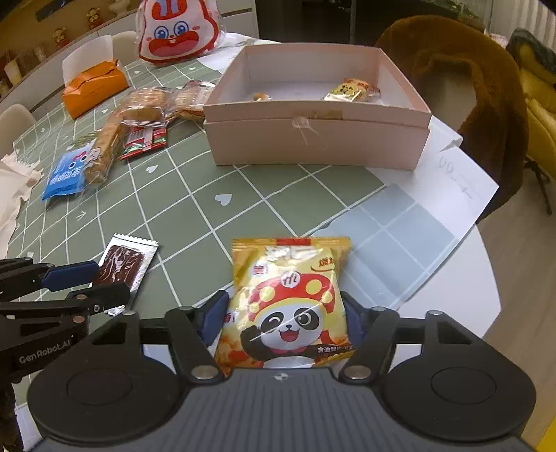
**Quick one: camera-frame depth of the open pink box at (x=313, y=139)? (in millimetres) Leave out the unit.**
213

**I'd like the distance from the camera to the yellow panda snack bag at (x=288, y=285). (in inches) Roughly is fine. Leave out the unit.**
5

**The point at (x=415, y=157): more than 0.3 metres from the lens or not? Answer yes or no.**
no

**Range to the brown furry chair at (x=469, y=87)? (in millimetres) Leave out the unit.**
383

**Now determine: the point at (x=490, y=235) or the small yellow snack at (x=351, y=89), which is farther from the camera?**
point at (x=490, y=235)

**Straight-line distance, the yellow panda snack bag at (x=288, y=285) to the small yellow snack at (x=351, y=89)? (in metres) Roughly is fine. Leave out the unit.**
0.28

